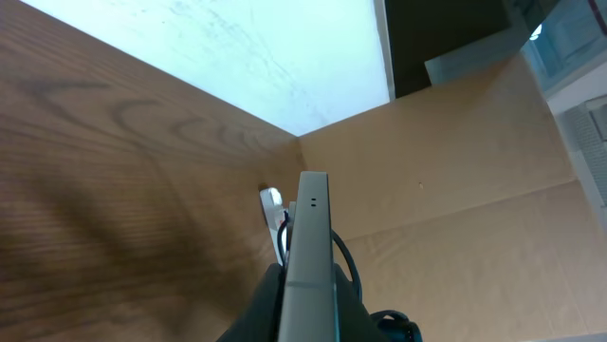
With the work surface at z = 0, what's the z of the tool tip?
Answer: 26.9 centimeters
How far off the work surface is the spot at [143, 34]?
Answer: 4.7 centimeters
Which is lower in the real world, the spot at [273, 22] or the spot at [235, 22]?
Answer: The spot at [235, 22]
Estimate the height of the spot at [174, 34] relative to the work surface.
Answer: 7.6 centimeters
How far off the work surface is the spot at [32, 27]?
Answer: 0.0 centimeters
